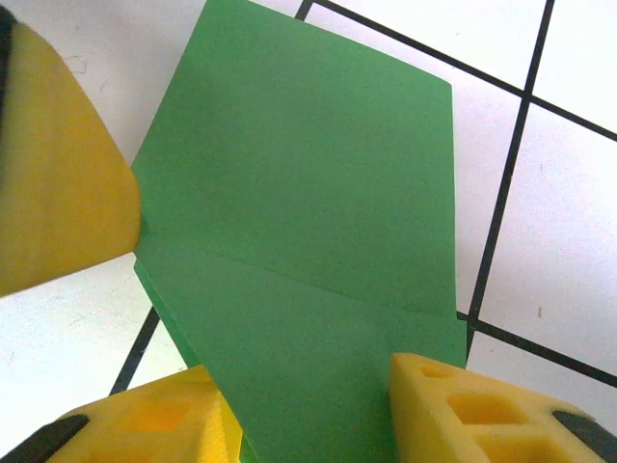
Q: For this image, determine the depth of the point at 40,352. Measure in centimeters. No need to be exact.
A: About 11 cm.
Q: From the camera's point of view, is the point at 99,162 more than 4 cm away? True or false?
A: True.
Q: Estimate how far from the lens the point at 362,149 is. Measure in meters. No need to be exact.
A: About 0.13 m.
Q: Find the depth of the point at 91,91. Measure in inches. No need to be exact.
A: About 5 in.
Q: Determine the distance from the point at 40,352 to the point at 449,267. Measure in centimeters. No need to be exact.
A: About 13 cm.
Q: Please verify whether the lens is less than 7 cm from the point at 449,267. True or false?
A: False.
